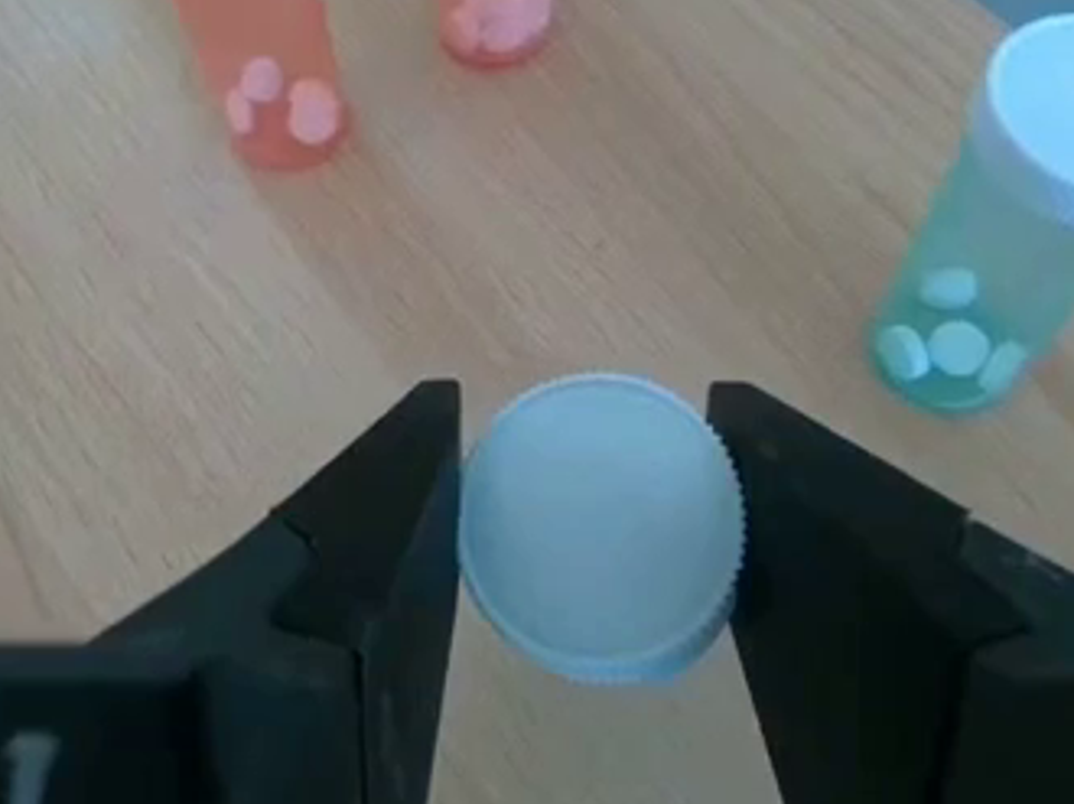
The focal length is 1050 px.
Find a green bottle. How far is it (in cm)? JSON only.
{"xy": [587, 522], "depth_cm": 8.9}
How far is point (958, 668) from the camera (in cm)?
6.0
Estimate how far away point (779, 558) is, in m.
0.086
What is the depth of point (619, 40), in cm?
20.3
